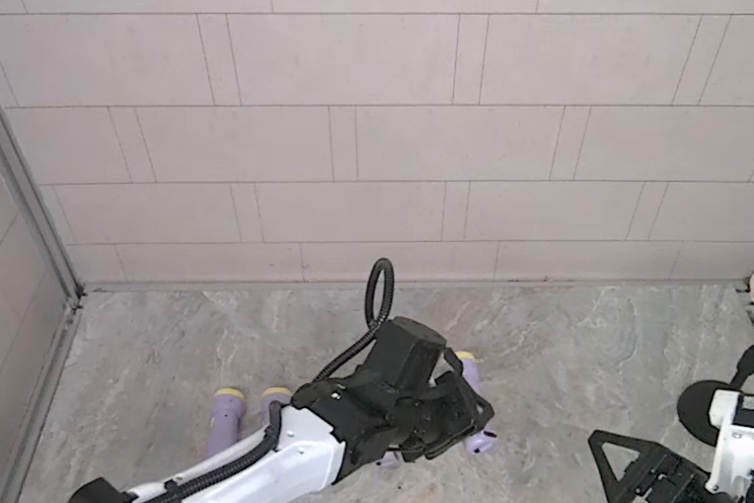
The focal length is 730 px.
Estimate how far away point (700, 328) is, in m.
1.154
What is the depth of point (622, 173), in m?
1.092
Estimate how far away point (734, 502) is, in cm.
59.9
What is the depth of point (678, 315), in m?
1.176
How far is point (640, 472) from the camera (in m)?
0.594
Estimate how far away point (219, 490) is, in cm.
51.1
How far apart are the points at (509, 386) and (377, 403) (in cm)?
46.5
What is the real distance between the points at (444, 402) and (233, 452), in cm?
27.2
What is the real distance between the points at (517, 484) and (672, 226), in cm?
50.6
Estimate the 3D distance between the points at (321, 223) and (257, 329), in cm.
19.7
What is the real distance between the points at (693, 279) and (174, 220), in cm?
86.5
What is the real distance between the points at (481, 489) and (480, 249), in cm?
42.0
